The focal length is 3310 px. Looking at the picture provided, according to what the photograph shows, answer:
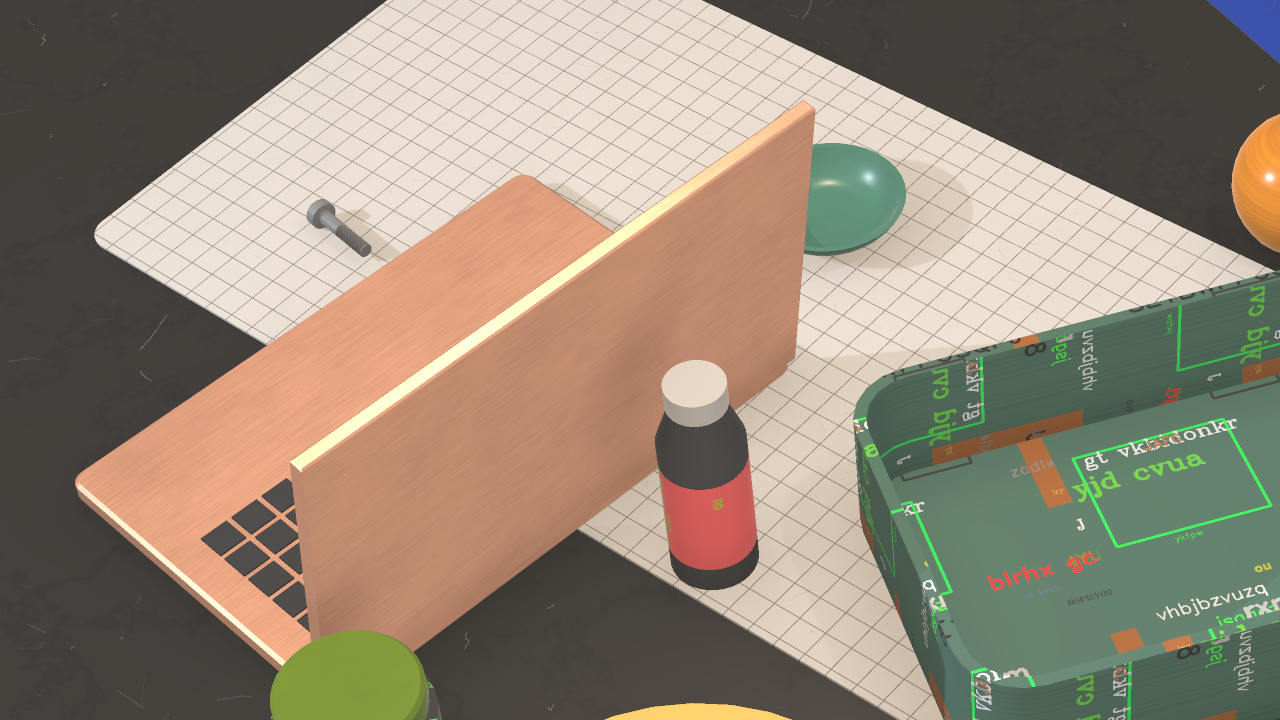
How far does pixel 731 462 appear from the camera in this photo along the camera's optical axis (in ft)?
4.993

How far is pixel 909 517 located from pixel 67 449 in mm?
433

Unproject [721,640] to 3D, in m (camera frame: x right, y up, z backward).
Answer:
(0.038, -0.132, -1.559)

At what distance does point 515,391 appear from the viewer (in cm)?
148.2

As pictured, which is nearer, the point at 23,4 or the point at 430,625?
the point at 430,625

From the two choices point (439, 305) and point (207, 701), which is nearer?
point (207, 701)

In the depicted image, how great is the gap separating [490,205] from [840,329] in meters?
0.207

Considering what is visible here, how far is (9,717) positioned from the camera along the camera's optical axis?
5.140 ft

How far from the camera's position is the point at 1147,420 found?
5.330 ft

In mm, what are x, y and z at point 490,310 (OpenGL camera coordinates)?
(-77, 26, -1709)

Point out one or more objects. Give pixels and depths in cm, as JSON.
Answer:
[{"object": "laptop", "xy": [470, 417], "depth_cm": 146.7}, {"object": "bowl", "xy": [850, 199], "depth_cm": 175.4}]

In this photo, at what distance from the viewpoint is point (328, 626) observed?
1491 millimetres

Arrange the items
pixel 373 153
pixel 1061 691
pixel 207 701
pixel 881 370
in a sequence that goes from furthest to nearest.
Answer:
pixel 373 153
pixel 881 370
pixel 207 701
pixel 1061 691

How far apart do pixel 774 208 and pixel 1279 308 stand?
25.7 centimetres

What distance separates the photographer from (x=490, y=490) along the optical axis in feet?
4.995

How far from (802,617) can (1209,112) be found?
409 millimetres

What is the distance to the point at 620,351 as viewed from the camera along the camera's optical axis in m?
1.530

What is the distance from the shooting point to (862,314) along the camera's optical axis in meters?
1.699
